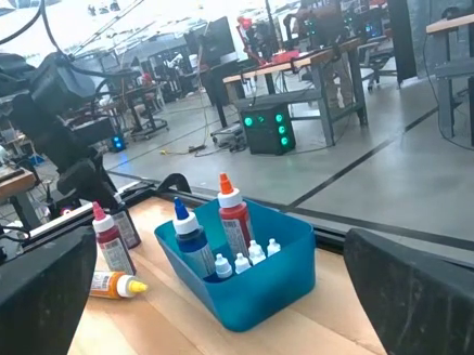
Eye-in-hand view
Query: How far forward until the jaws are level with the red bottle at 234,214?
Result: 10.2in
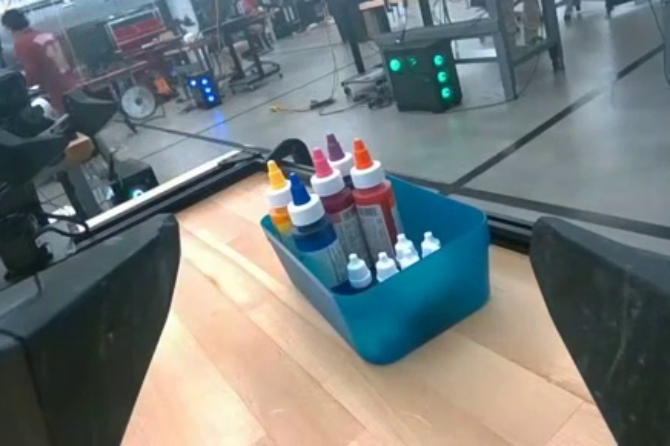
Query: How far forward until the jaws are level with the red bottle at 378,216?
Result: 10.1in
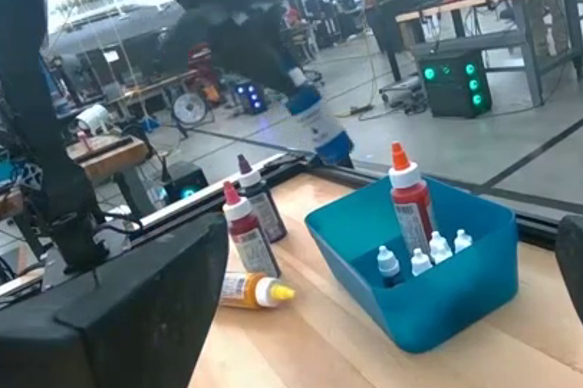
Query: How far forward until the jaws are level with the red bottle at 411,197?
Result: 10.2in
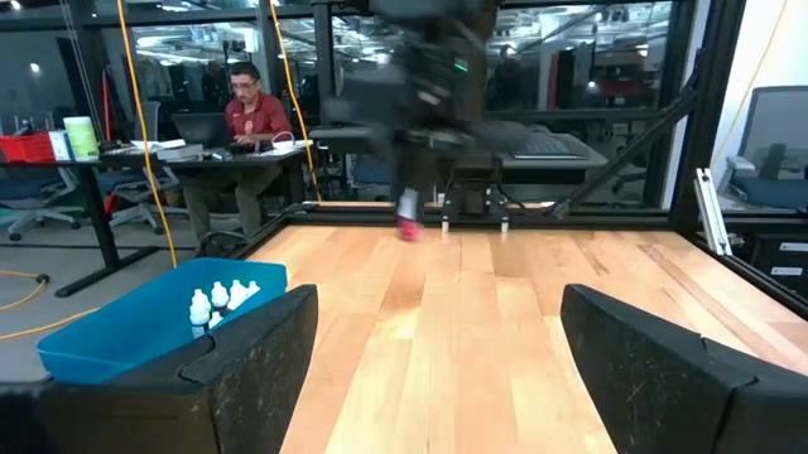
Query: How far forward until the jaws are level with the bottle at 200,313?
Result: 10.1in
